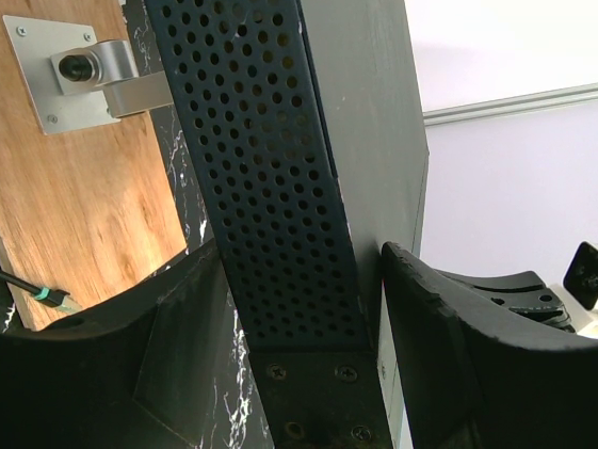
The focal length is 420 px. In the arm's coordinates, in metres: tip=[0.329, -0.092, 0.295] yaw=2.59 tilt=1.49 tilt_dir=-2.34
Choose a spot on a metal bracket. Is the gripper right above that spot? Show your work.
Metal bracket: pixel (86, 80)
Where the gripper would land: (306, 250)
Offset right in the image ~ 0.066 m (measured in the arm's xy plane; from this camera angle, the point appears left of the landing spot)
Offset up in the image ~ 0.209 m
Image right, in the arm's axes = (cos(yaw), sin(yaw)) = (cos(2.59), sin(2.59)) = (-0.852, 0.524)
Image up, in the arm's axes = (-sin(yaw), cos(yaw)) = (-0.524, -0.852)
Move = offset right * image right + offset up * image up = 0.066 * (-0.852, 0.524) + 0.209 * (-0.524, -0.852) = (-0.166, -0.143) m
Target = tip + move = (0.329, -0.092) + (-0.166, -0.143) = (0.163, -0.235) m
Length of the move = sqrt((-0.166)**2 + (-0.143)**2) = 0.219 m
Lined up (within 0.02 m)? 0.219 >= 0.02, so no
